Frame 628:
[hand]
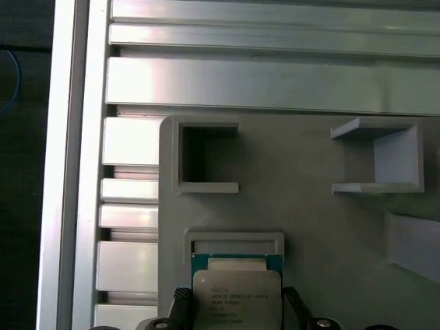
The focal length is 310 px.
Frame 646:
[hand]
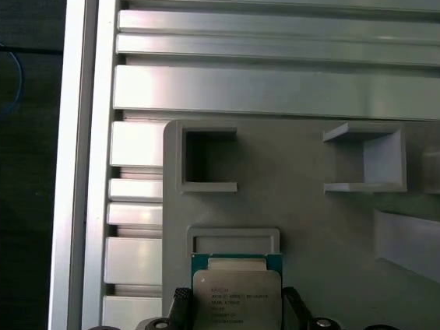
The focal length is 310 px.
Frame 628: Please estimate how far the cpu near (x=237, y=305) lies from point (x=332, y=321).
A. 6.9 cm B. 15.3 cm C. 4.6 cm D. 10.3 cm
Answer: C.
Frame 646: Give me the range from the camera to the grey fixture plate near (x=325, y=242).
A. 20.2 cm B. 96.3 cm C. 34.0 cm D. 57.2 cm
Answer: A.
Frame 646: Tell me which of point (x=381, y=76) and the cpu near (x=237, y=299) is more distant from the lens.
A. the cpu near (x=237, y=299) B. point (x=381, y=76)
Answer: B.
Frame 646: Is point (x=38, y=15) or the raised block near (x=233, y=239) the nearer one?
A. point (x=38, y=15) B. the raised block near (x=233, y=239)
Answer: B.
